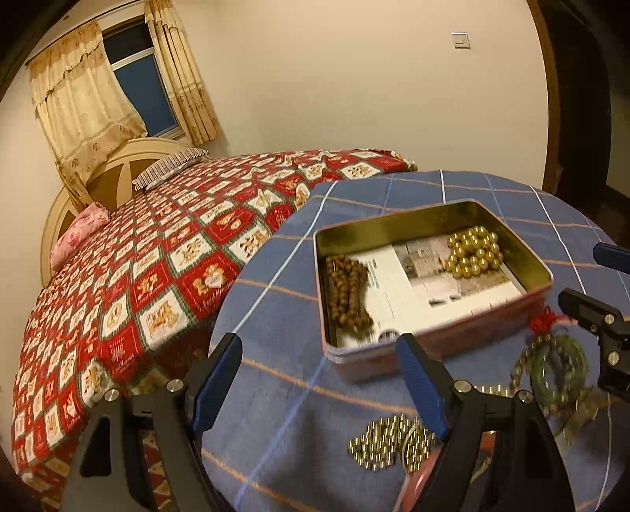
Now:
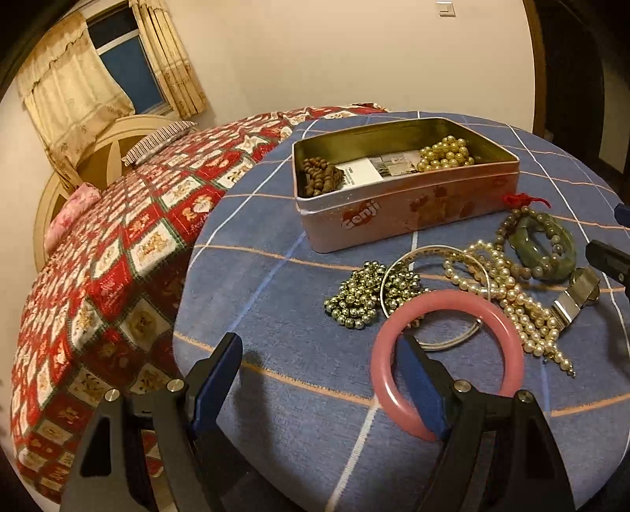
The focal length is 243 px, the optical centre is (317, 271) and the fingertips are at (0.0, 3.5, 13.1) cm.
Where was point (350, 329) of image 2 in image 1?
[368, 470]
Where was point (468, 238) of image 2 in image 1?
[489, 373]
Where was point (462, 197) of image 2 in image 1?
[490, 326]
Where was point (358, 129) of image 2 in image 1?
[384, 217]
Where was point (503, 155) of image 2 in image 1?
[536, 266]
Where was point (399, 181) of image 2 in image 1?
[434, 331]
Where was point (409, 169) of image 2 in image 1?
[437, 267]
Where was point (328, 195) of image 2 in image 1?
[358, 348]
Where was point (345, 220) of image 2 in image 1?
[372, 362]
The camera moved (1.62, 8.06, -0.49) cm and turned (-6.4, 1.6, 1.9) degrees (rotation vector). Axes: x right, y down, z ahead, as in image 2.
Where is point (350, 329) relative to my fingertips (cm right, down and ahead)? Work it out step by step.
Same point in image 1: (368, 470)
Lens distortion: too large to triangulate
Depth: about 13.2 cm
Right of the camera = (x - centre x) * depth / focal length = (350 - 317) * 13.2 / 243 = 1.8 cm
Down from the camera = (y - centre y) * depth / focal length = (329 - 271) * 13.2 / 243 = 3.2 cm
From the fingertips = (right, down, depth) - fingertips = (1.8, 3.2, 13.2) - (0.0, 3.5, 13.1) = (1.8, -0.3, 0.1) cm
Would the fingertips close on that exact spot? yes
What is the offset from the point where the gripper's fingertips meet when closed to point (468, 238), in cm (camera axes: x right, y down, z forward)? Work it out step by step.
Same point in image 1: (489, 373)
Lens distortion: too large to triangulate
Depth: about 16.0 cm
Right of the camera: about 11.7 cm
Down from the camera: about -2.5 cm
From the fingertips = (right, down, depth) - fingertips = (11.7, -2.5, 16.0) - (0.0, 3.5, 13.1) = (11.7, -6.0, 2.9) cm
Would the fingertips close on that exact spot? no
